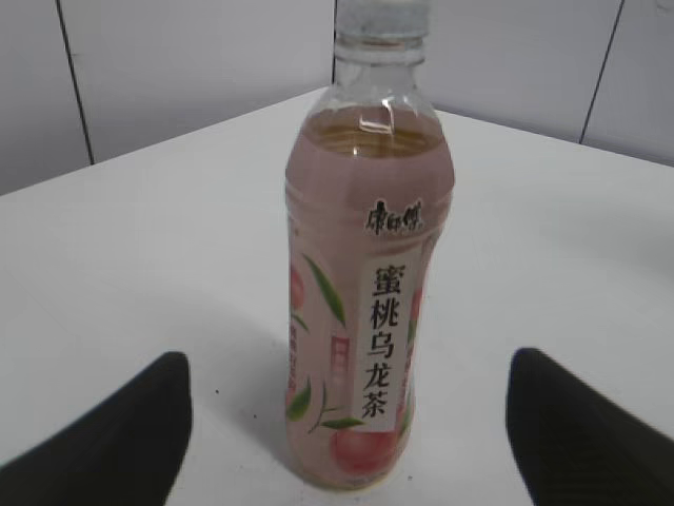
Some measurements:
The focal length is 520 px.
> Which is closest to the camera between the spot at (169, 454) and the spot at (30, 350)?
The spot at (169, 454).
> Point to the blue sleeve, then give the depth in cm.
No blue sleeve visible.
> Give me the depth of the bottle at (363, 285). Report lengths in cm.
19.0 cm.
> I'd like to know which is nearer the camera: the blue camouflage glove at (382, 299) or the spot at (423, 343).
Blue camouflage glove not visible.
